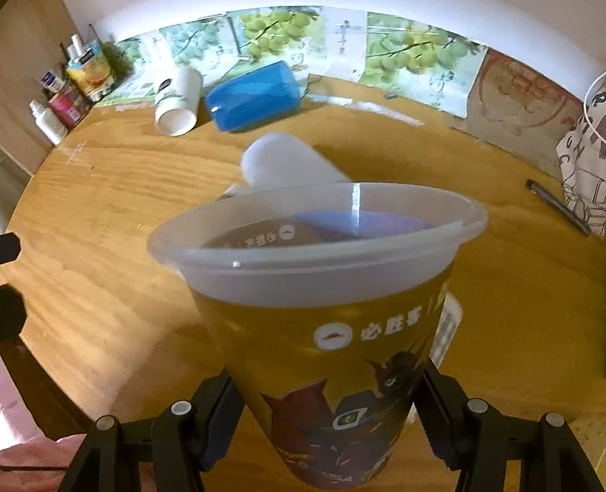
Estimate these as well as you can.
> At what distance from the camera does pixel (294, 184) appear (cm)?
Approx. 21.8 cm.
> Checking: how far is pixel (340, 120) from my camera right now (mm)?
Approx. 319 mm.
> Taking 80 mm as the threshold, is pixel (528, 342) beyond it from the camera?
Yes.
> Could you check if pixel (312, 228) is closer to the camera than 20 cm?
Yes.
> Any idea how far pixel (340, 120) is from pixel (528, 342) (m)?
Approx. 0.320 m.
